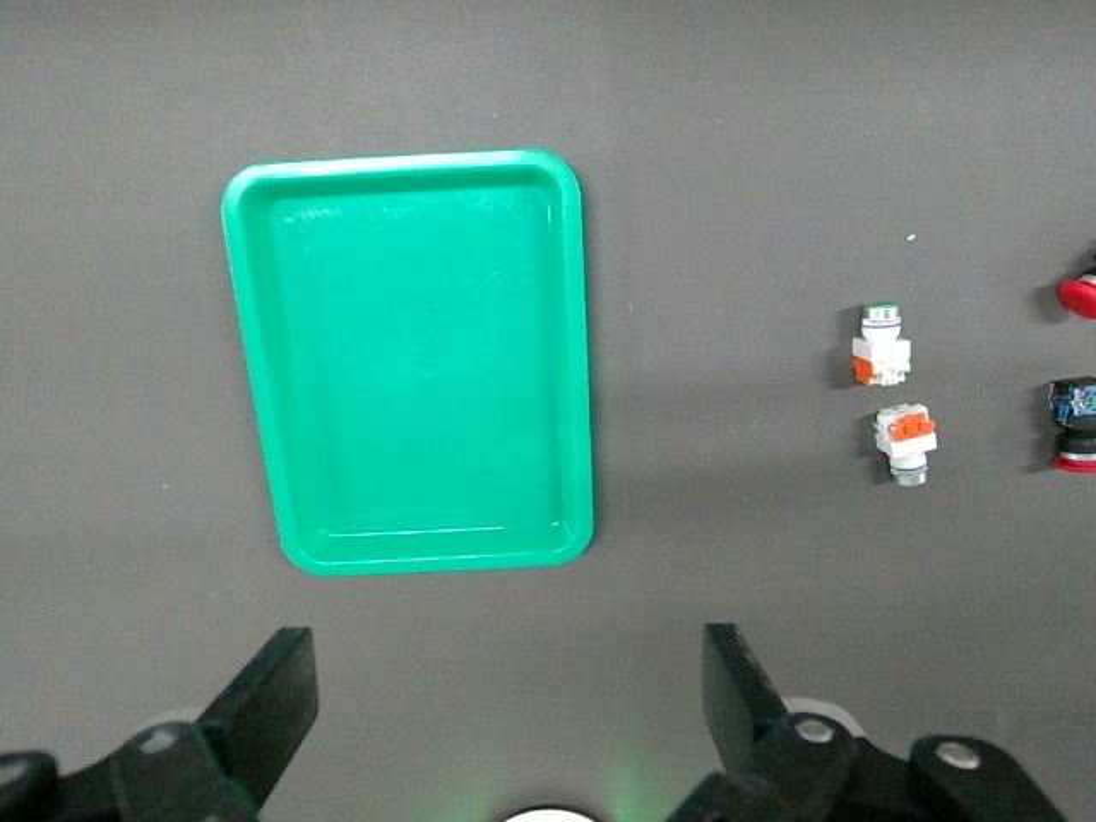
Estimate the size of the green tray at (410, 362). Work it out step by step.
Real size ≈ 33.1 cm
Edges: (399, 155), (420, 571)
Size in the image = √((420 - 399)² + (571 - 155)²) = 417 px
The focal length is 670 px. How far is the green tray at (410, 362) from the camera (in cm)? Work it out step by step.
Depth = focal length · real size / size in the image = 670 · 33.1 / 417 = 53.2 cm
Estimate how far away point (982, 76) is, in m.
0.488
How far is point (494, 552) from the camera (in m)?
0.564
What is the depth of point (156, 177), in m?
0.500
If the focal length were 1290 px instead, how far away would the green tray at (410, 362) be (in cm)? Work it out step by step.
Depth = focal length · real size / size in the image = 1290 · 33.1 / 417 = 102.4 cm
